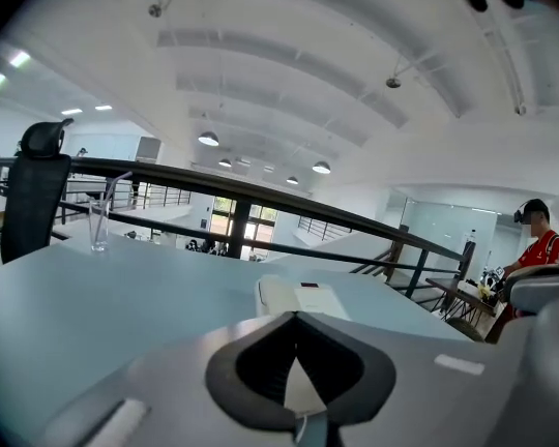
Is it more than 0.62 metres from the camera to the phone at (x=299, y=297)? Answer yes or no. No.
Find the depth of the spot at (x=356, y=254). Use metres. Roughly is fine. 2.56 metres from the camera.
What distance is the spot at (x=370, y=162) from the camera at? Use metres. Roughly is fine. The depth is 4.10 metres.
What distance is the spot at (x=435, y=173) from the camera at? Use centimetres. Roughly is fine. Approximately 221 centimetres.
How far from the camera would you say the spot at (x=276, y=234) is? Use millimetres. 8820 millimetres, roughly.
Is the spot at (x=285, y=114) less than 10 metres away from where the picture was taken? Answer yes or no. Yes.
